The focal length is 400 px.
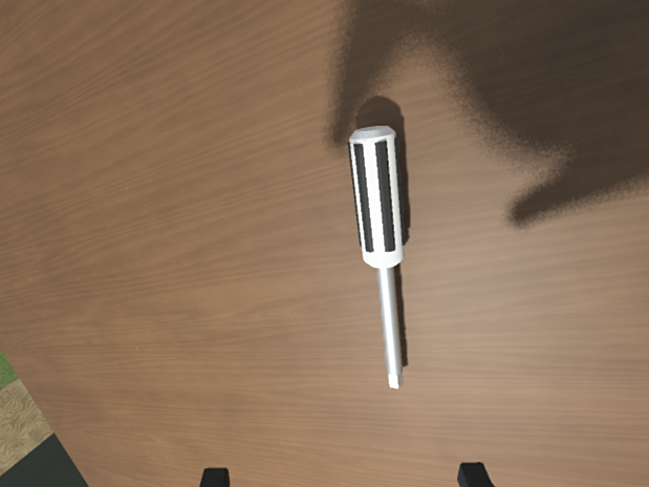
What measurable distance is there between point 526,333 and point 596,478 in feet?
0.32

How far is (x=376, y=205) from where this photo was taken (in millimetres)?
189

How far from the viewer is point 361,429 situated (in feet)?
0.93

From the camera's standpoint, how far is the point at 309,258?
24.4 centimetres

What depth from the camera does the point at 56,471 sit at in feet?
4.92

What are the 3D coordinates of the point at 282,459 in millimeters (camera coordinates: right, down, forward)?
(-35, 182, 337)

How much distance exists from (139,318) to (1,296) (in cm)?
20.8

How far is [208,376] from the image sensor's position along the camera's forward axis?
33.4 cm

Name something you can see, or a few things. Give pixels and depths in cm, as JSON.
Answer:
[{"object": "screwdriver", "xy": [381, 226], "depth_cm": 19.2}]

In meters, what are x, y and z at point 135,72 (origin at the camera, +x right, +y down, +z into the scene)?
(-0.114, -0.103, 0.243)

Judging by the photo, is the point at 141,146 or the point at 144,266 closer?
the point at 141,146

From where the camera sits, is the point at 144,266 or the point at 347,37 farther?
the point at 144,266

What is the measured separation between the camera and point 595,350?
196 mm

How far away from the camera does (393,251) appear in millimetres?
197

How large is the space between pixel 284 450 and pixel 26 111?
1.082ft

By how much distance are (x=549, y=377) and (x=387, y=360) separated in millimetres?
85

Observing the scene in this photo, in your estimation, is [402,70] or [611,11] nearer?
[611,11]

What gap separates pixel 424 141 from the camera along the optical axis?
19.0cm
